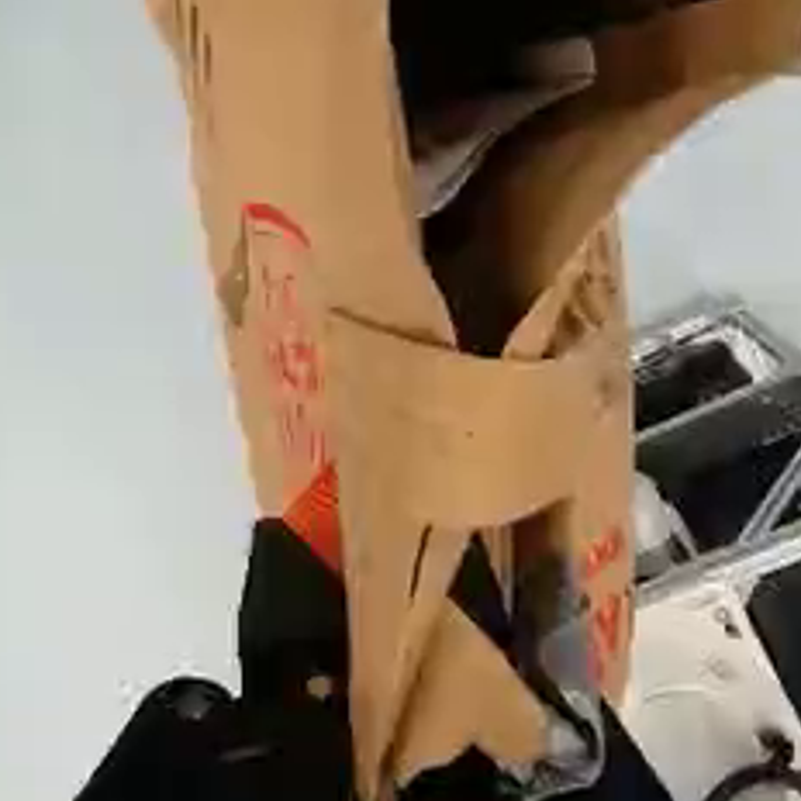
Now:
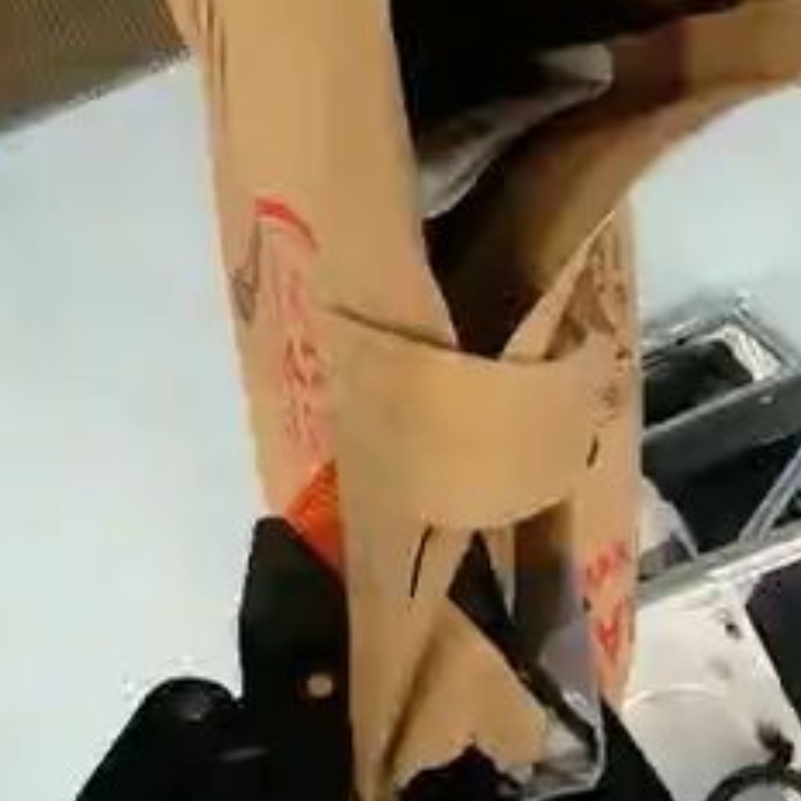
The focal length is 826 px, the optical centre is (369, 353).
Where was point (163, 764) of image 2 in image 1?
on the gripper
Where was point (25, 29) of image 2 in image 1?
out of view
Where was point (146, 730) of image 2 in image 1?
on the gripper
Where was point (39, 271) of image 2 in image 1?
out of view
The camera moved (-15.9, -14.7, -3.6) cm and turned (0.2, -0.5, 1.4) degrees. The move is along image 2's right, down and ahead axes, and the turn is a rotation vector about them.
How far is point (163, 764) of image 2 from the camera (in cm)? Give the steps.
In image 1: it moves with the camera, so can't triangulate
Depth ≈ 11.4 cm
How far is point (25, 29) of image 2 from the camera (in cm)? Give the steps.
In image 1: out of view, so can't triangulate
Depth ≈ 47.3 cm
